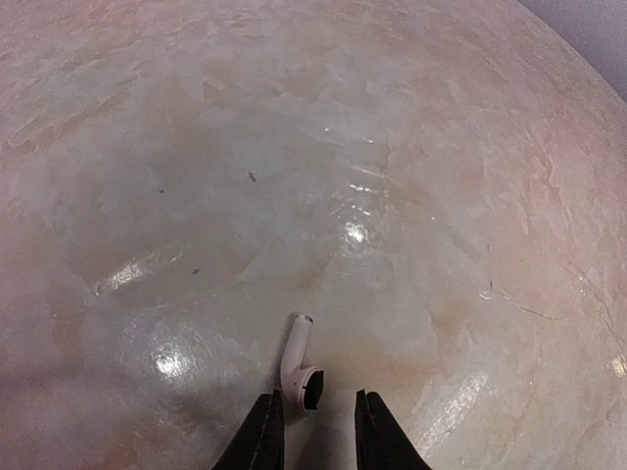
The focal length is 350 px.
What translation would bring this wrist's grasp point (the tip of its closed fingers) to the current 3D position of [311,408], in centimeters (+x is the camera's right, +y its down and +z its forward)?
(-0.2, 0.3, 0.5)

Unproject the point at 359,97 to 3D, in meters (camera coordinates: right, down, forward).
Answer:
(0.024, -0.074, 0.175)

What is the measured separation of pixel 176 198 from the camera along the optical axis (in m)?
0.127

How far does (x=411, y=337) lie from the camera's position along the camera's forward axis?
0.123 m

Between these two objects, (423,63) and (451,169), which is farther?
(423,63)

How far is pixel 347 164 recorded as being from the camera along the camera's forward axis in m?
0.152

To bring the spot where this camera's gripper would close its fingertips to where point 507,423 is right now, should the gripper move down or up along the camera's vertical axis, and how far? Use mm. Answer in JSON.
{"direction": "down", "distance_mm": 27}

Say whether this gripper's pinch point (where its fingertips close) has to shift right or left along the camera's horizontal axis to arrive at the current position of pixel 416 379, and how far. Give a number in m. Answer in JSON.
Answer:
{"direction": "right", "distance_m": 0.036}

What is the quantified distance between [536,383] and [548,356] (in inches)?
0.62

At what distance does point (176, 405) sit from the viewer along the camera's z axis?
95mm

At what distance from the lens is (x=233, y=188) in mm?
134

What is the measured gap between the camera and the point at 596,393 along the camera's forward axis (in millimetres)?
127

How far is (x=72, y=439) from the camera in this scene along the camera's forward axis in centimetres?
8.0

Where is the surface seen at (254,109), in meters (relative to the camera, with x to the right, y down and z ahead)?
(-0.029, -0.060, 0.155)

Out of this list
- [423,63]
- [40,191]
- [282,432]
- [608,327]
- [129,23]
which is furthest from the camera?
[423,63]

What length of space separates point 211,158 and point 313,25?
0.131 meters

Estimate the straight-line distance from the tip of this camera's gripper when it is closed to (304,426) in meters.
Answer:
0.014

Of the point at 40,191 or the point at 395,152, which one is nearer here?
the point at 40,191

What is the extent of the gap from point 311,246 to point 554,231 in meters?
0.144

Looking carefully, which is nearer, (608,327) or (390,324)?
(390,324)

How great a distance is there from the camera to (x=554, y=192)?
0.183 m

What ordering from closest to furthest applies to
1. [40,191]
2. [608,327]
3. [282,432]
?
[282,432]
[40,191]
[608,327]

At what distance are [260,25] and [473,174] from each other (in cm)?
15.7

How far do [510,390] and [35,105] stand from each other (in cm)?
26.6

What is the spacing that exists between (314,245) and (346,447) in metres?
0.074

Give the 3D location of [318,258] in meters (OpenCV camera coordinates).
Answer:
(0.002, 0.008, 0.129)

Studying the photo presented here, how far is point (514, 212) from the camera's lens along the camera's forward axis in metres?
0.164
